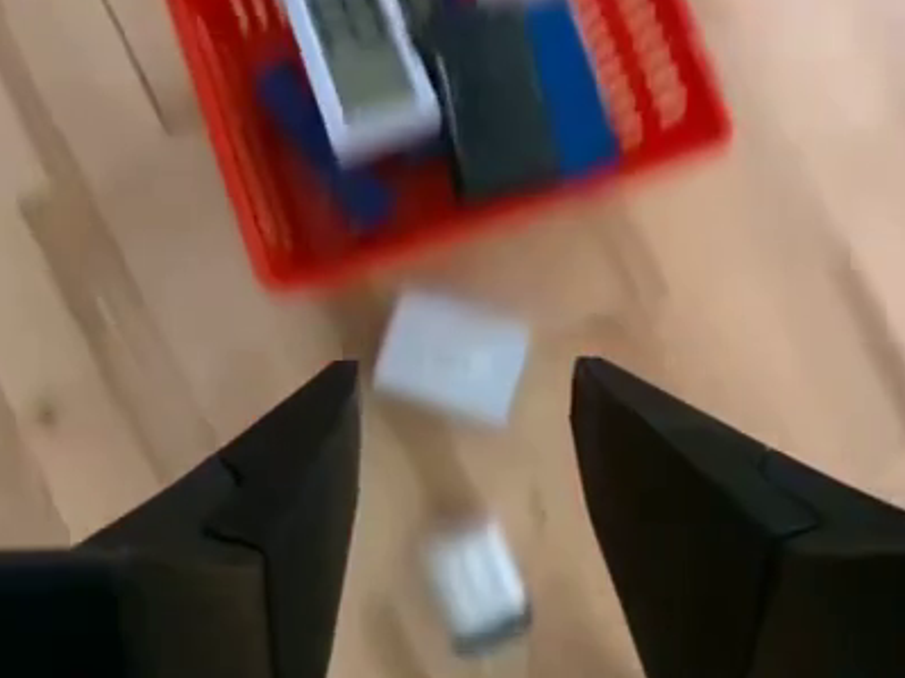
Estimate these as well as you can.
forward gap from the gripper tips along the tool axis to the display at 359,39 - 148 mm
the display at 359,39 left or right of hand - Left
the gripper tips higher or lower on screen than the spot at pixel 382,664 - Higher
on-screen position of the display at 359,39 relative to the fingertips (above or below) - Above
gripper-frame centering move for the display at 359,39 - Left: 27 mm, up: 42 mm
